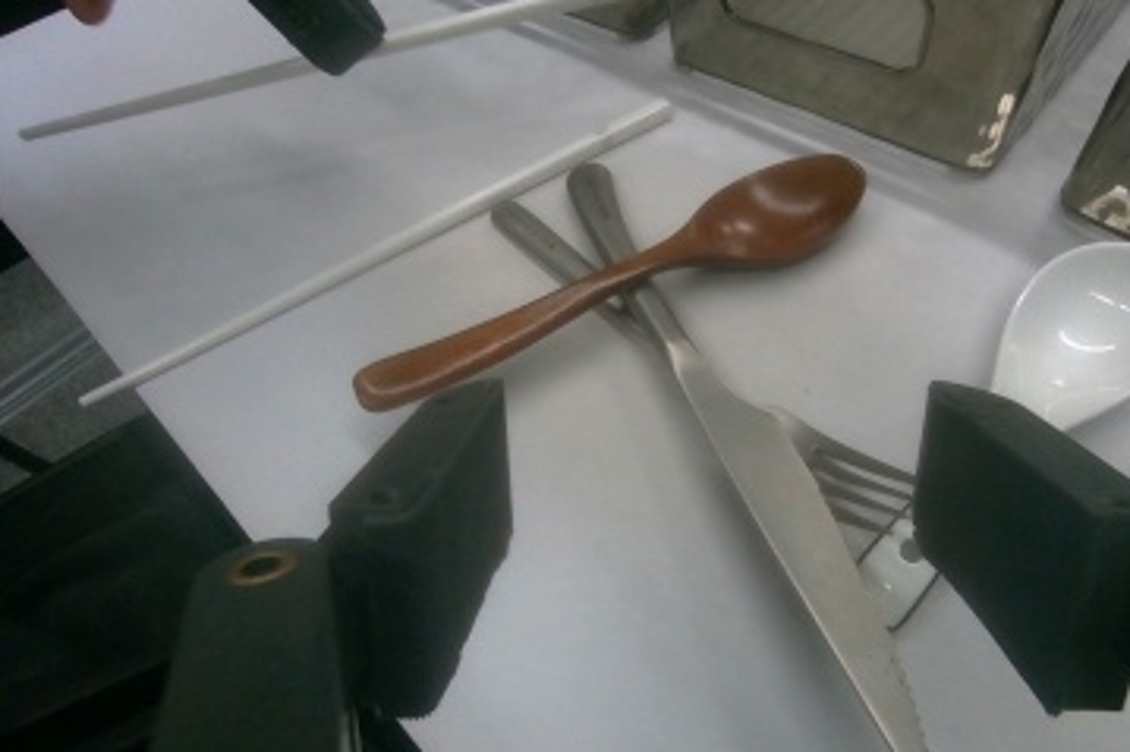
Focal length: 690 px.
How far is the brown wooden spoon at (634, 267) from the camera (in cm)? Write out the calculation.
Real size ≈ 17.2 cm
Endpoints: (366, 365), (863, 184)
Apparent size = sqrt((863 - 366)^2 + (365 - 184)^2) = 529 px
Depth = focal length * real size / apparent size = 690 * 17.2 / 529 = 22.4 cm
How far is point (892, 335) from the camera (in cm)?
21.8
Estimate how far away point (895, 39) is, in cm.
23.2
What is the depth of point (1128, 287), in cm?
19.6
